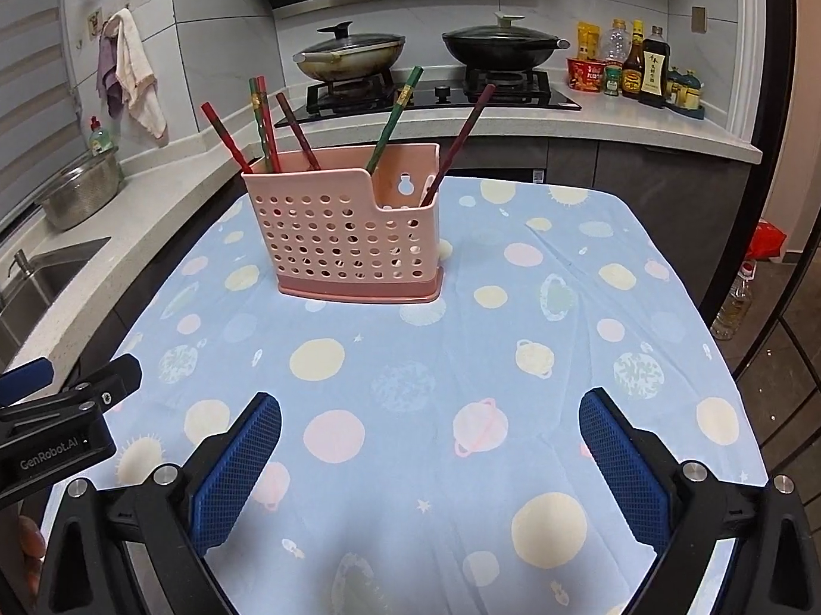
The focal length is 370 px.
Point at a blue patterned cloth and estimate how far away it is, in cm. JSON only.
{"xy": [430, 514], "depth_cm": 21.3}
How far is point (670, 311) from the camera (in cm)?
33.8
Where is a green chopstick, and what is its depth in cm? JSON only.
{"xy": [417, 72], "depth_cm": 28.5}
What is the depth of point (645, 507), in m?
0.061
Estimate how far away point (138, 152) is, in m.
0.718
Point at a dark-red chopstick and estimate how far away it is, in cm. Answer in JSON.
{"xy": [206, 106], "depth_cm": 26.4}
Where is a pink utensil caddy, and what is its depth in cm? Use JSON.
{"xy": [341, 233], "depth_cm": 32.8}
